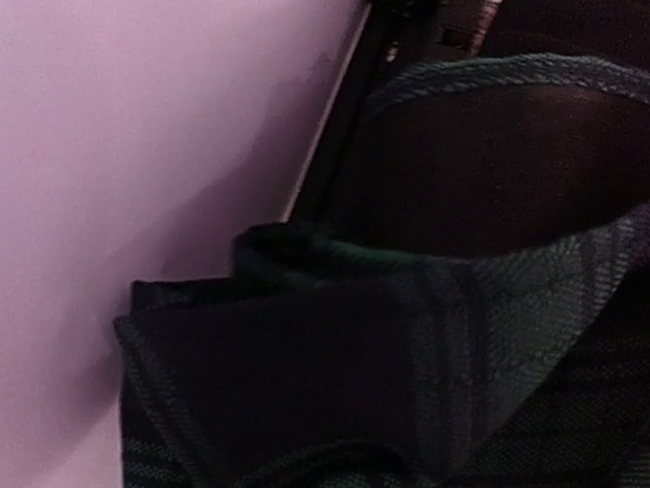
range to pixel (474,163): 5.0 inches.
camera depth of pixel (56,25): 2.6 inches.
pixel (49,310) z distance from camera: 3.4 inches.
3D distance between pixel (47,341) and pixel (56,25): 2.5 inches.
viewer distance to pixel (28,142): 2.7 inches.
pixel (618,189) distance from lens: 4.7 inches.
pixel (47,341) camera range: 3.4 inches.
